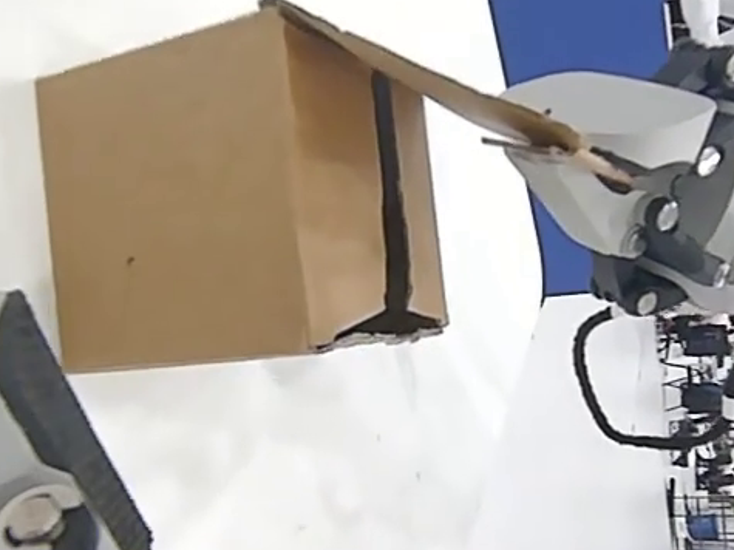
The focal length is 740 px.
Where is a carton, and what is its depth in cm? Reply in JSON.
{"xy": [209, 218], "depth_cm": 17.7}
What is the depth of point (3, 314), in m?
0.10
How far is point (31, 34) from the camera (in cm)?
19.5
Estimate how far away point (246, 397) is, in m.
0.28
